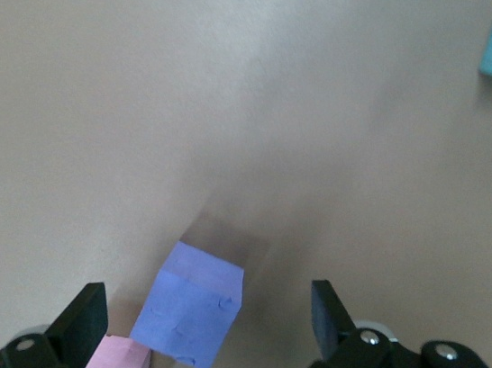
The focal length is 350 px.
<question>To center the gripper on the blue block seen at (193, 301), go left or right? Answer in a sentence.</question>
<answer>Compared with the jaws, the blue block seen at (193, 301) is off to the left.</answer>
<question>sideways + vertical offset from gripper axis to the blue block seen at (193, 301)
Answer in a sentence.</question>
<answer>The alignment correction needed for the blue block seen at (193, 301) in the tool frame is 16 mm left and 48 mm down.</answer>
